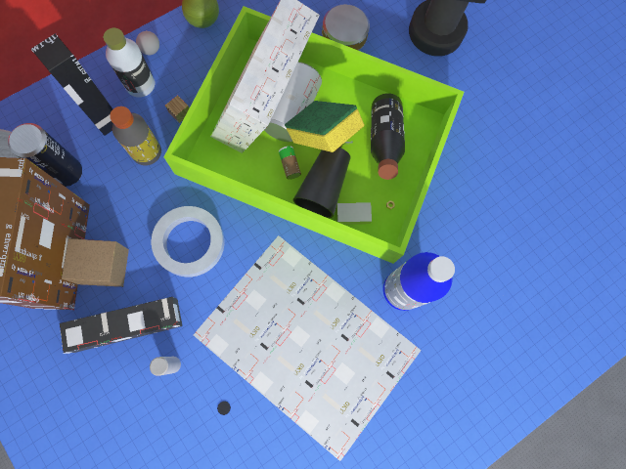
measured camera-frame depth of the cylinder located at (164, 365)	674 mm
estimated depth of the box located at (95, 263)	725 mm
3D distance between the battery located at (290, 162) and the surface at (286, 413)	401 mm
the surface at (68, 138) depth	835 mm
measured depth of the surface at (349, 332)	779 mm
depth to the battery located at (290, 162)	812 mm
